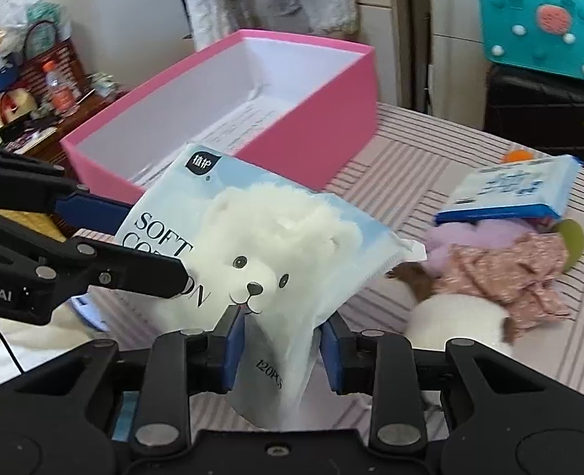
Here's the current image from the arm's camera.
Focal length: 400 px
Of point (246,227) and point (405,368), the camera is farther from point (246,227).
Point (439,201) lies at roughly 38.3 centimetres from the camera.
The range from the camera to point (73,67) is 103.5 centimetres.
Ranking point (35,82) and point (540,111) by depth, the farther comes out as point (35,82).
The range from the camera to point (469,73) is 105.1 centimetres.
Taking depth into account, point (35,82) and point (540,111) are 140.6 centimetres apart.
The real-world distance between point (246,227) and point (439,201) is approximately 26.6 centimetres.
